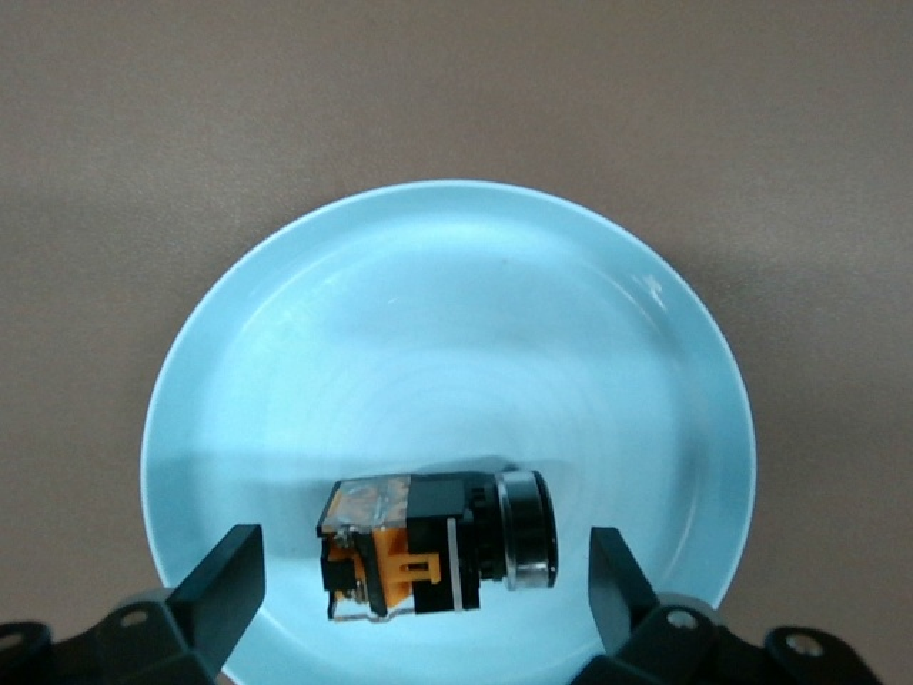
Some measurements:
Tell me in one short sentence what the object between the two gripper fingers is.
It is a black and orange electrical part with a clear cover and a silver ring, resembling a panel push-button switch.

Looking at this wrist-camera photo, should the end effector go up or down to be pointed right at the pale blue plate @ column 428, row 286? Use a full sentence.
In the camera picture, the vertical way to aim at the pale blue plate @ column 428, row 286 is up.

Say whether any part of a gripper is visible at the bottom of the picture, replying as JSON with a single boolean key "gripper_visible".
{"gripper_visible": true}

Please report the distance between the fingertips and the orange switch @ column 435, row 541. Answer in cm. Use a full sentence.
Measured at the fingertips, my distance to the orange switch @ column 435, row 541 is 1.4 cm.

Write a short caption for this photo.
Electrical component on a plate

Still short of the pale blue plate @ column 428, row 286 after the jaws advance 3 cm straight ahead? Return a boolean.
false

